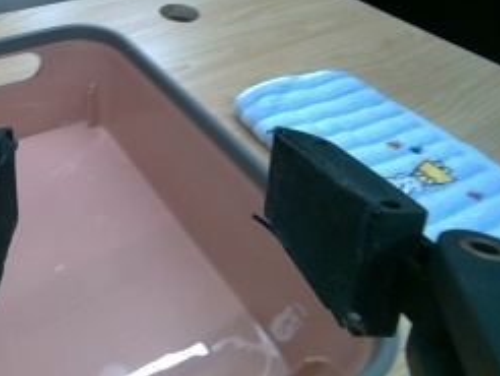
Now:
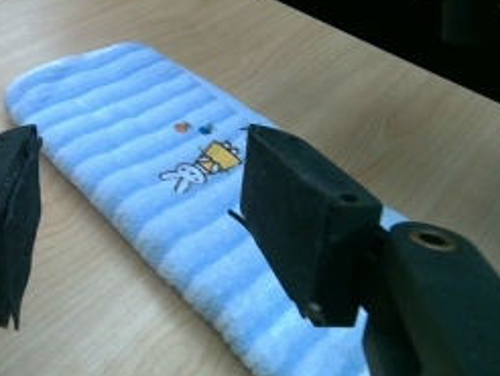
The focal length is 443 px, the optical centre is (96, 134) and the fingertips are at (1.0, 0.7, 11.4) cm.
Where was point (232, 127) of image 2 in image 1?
[441, 151]
